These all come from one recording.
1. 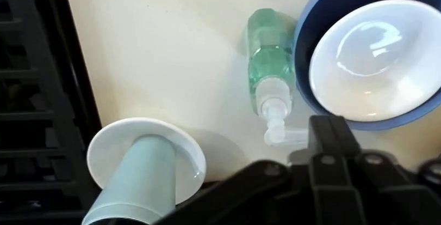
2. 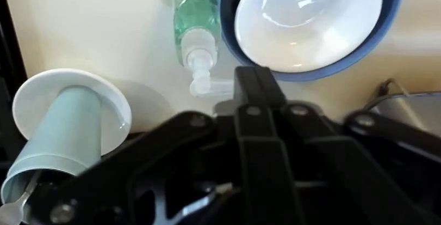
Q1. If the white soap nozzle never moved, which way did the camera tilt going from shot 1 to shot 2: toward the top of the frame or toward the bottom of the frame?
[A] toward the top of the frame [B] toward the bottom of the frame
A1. B

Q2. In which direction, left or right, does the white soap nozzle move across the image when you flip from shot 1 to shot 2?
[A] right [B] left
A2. B

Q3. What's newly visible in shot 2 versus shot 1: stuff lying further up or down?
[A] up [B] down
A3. B

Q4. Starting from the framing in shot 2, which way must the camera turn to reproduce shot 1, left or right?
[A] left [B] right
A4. A

